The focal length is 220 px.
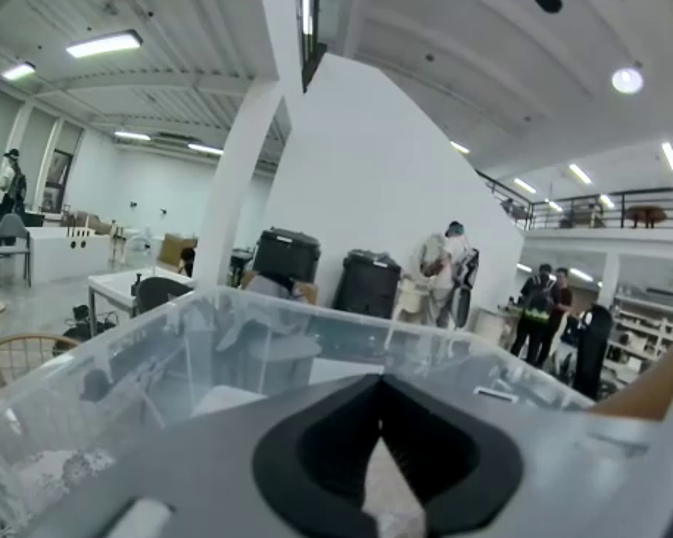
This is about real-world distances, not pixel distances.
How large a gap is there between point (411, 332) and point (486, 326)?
3.090 m

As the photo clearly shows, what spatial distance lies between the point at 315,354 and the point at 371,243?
2481 mm

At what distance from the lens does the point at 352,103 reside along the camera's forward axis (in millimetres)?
2557

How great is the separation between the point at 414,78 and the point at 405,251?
17.940 ft

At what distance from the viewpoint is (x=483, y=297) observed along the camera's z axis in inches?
122.70

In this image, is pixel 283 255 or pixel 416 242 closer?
pixel 283 255

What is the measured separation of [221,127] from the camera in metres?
3.472

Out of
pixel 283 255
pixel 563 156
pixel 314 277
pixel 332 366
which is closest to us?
pixel 332 366

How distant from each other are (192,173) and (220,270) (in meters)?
4.483

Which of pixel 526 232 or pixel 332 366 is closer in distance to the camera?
pixel 332 366

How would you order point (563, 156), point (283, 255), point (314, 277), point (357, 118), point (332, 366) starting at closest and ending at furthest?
point (332, 366) < point (283, 255) < point (314, 277) < point (357, 118) < point (563, 156)

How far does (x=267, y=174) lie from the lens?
4.925m

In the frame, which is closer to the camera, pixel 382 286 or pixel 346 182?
pixel 382 286

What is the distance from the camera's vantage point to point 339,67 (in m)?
2.481

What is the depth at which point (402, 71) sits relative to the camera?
4600mm

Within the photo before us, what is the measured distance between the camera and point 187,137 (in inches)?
158.62

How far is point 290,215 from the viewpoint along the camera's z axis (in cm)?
267.1

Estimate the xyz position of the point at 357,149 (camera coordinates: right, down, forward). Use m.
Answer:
(0.230, -1.541, 2.641)

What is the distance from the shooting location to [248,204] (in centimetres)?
501.4

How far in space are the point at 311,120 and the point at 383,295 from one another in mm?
2364

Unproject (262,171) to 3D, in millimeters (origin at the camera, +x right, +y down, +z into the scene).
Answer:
(-1746, -2220, 4873)

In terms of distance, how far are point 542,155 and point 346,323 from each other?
28.751 ft

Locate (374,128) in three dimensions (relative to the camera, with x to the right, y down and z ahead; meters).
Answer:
(0.458, -1.869, 2.620)
